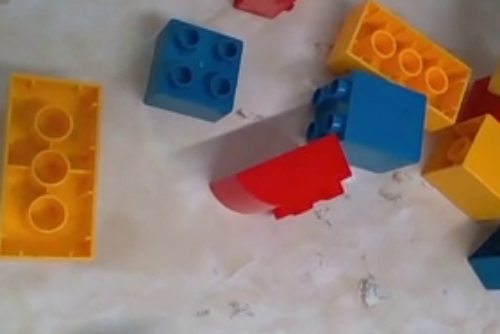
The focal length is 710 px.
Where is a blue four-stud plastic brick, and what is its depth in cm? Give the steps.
Location: (195, 65)
Edge pixels: (153, 60), (236, 81)
Apparent size = √((236 − 153)² + (81 − 60)²) = 86 px
True size ≈ 3.3 cm
Depth = focal length × true size / apparent size = 710 × 3.3 / 86 = 27.2 cm
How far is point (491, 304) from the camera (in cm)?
34.8
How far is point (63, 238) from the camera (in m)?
0.241
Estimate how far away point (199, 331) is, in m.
0.278
